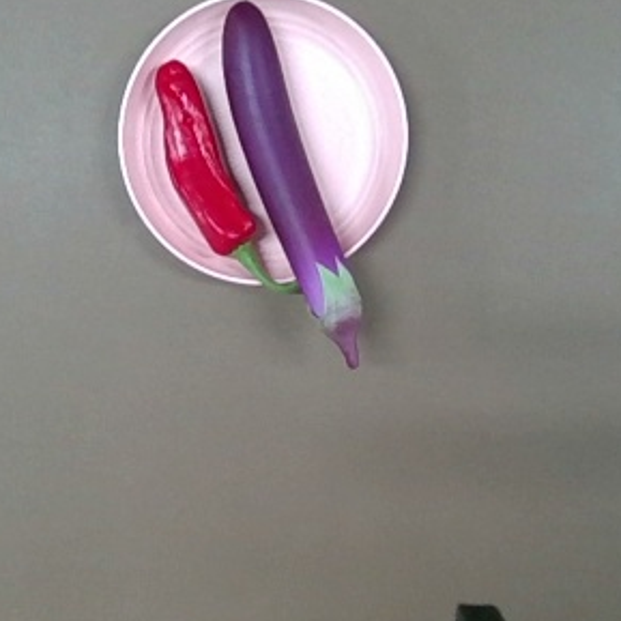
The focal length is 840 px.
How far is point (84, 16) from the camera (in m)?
0.587
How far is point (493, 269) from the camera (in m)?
0.606
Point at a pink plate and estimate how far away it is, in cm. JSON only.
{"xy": [344, 87], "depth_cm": 58.3}
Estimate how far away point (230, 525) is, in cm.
63.9
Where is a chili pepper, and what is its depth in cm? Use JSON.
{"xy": [200, 177], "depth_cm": 56.4}
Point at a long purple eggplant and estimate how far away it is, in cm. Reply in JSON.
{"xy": [258, 93], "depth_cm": 54.7}
